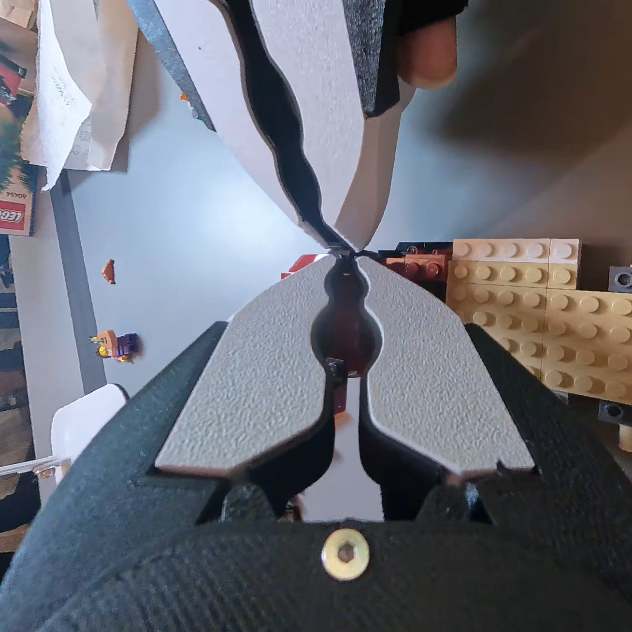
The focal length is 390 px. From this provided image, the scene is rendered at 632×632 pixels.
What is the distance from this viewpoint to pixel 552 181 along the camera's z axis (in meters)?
0.132

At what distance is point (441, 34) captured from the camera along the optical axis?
0.294ft

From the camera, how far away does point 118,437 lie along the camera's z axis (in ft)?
0.240

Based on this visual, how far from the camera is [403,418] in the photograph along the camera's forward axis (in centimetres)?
7.3

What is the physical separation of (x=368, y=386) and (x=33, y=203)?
0.532m

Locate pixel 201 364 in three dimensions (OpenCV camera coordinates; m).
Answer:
(-0.024, 0.010, 0.087)

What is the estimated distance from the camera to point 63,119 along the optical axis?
317mm

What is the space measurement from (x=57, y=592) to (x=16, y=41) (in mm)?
560

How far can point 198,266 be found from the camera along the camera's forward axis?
0.273 m

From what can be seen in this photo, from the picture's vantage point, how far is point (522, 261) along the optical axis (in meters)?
0.123

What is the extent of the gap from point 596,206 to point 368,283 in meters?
0.088

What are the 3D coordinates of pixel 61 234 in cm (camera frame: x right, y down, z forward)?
(-25.9, -8.8, 42.3)

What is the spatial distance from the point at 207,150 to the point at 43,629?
263 mm

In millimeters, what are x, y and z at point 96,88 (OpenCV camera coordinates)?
(-158, -168, 289)

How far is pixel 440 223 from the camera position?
160 millimetres

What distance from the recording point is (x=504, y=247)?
0.410 ft

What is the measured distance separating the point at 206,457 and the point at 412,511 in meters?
0.134
